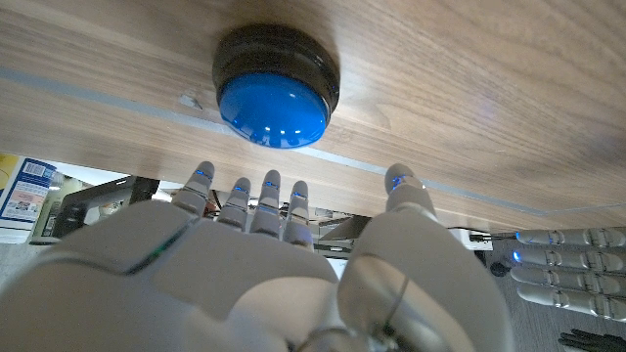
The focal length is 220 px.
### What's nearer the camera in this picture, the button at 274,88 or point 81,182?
The button at 274,88

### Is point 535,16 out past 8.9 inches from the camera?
No

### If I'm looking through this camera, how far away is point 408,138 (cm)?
20.8 centimeters

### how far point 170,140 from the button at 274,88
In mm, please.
196 millimeters

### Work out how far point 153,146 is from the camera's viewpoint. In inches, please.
10.7 inches

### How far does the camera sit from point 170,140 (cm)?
25.3 centimeters

